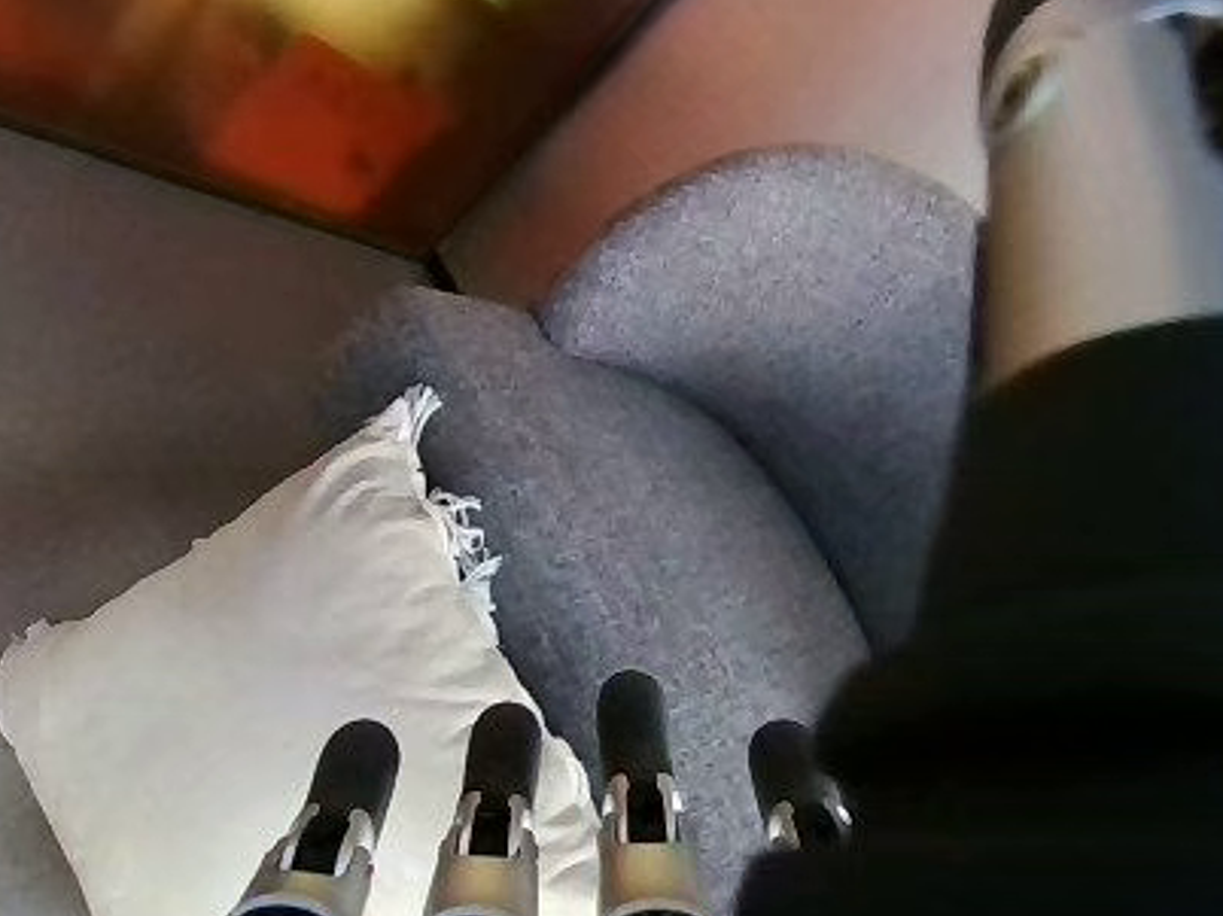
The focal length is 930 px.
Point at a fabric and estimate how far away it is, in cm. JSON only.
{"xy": [165, 722], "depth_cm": 60.2}
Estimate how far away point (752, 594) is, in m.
0.838
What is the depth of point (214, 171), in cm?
125.2
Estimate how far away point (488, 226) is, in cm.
155.6
